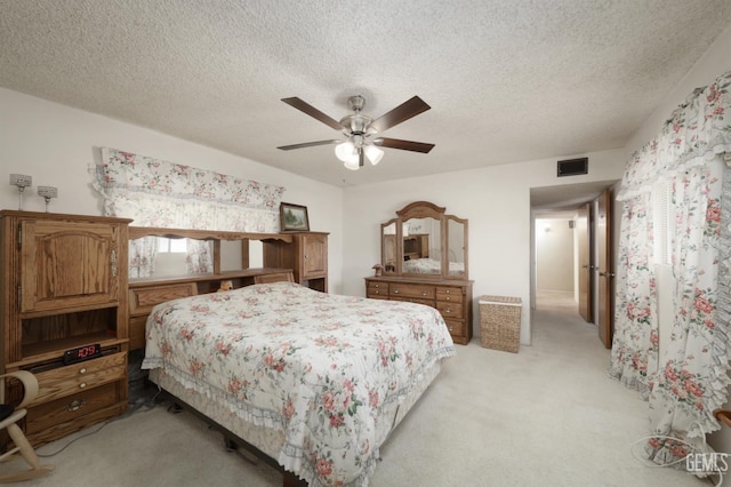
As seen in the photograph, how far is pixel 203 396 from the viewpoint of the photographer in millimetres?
1954

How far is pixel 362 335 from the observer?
1.83 metres

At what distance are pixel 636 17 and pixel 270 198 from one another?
3682mm

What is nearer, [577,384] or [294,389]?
[294,389]

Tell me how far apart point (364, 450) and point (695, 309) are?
6.58 ft

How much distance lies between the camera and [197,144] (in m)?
3.11

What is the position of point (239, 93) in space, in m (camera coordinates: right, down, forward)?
(-0.94, -1.12, 2.07)

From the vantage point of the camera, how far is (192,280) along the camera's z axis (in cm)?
279

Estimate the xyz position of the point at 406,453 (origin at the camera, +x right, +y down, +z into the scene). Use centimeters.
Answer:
(26, 136, 180)

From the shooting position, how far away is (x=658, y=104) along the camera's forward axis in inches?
89.4

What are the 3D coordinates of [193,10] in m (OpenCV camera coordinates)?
(-0.83, -1.13, 1.35)

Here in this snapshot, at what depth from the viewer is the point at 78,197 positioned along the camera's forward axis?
236 centimetres

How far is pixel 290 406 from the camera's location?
1.44m

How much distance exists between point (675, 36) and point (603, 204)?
2899 mm

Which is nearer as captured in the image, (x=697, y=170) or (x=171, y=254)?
(x=697, y=170)

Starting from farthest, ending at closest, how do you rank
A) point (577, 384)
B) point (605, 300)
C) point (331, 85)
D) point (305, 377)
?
point (605, 300)
point (577, 384)
point (331, 85)
point (305, 377)

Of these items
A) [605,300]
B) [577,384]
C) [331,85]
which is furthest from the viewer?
[605,300]

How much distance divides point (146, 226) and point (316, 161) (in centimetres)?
202

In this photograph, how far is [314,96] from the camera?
209cm

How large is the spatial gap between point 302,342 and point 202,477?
0.96 metres

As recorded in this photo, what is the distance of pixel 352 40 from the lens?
5.01ft

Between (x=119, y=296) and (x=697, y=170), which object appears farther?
(x=119, y=296)

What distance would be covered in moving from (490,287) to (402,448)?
2.83 m
